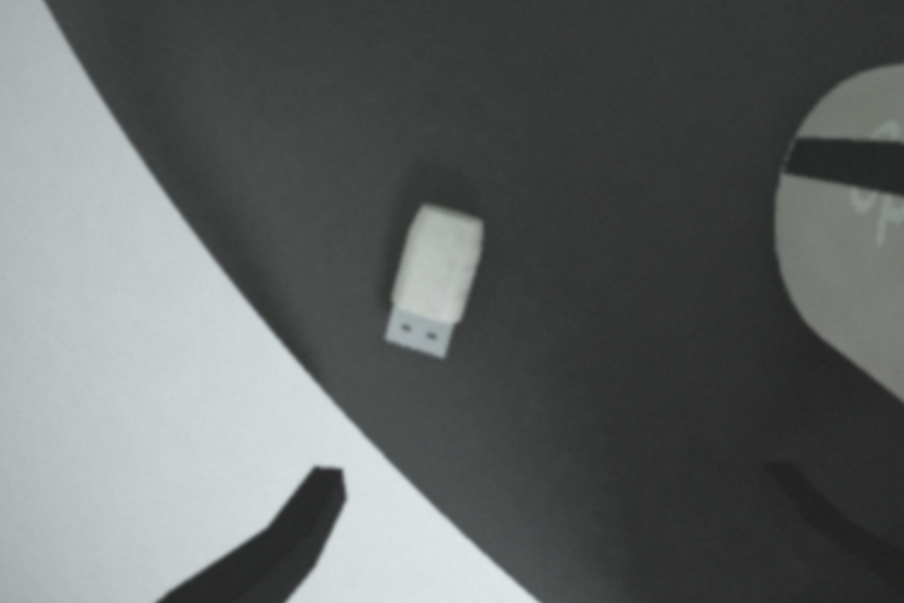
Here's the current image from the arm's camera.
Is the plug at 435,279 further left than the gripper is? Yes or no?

yes

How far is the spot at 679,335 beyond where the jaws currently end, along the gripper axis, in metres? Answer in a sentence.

The gripper's remaining advance to be level with the spot at 679,335 is 0.013 m.

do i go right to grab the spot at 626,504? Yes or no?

yes

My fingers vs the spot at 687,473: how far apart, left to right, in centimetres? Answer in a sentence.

The left/right displacement of the spot at 687,473 relative to the tool tip is 3.6 cm right.

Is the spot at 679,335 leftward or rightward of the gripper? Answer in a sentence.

The lateral correction needed for the spot at 679,335 is to the right.

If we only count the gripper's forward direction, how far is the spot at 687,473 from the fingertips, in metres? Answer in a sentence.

The remaining forward travel before the fingers are even with the spot at 687,473 is 0.014 m.

